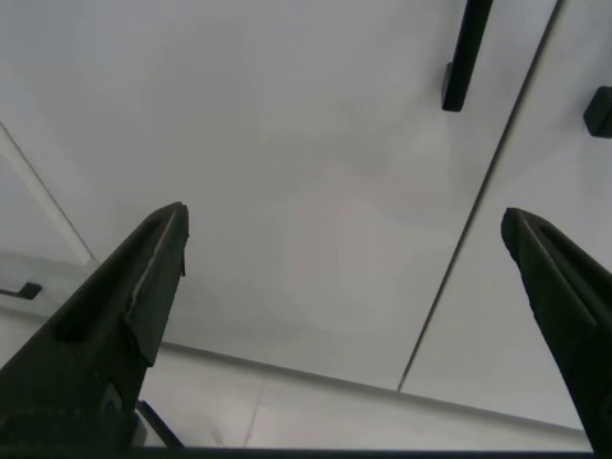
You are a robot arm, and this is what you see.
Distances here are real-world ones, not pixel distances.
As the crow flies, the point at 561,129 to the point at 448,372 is 35.0 cm.
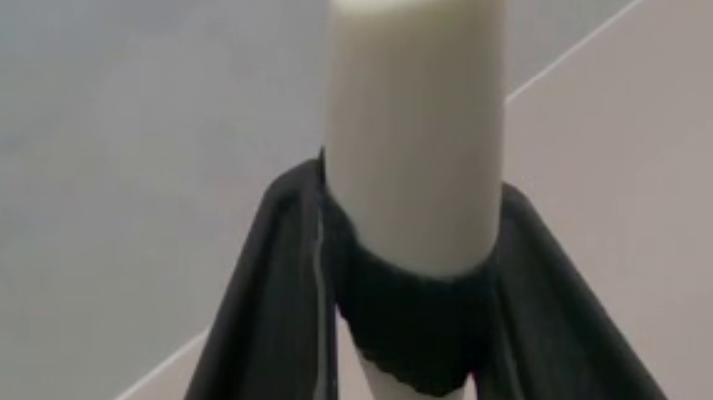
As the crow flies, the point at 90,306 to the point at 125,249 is 5.3 cm.
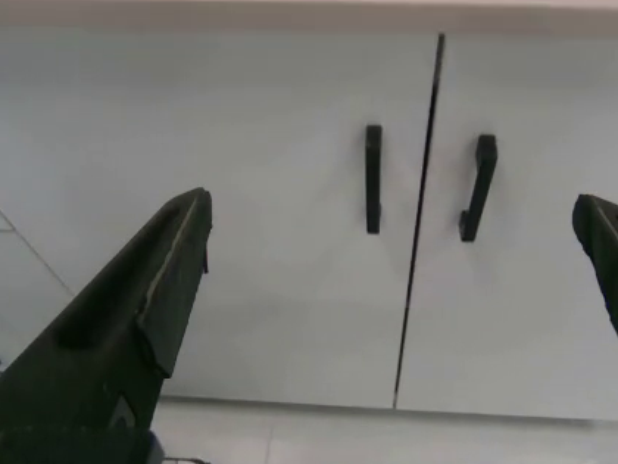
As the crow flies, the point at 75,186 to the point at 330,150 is 22.4 cm.
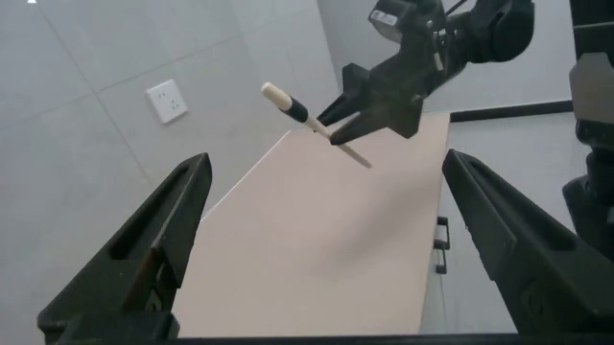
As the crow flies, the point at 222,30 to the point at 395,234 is 78.9 cm.
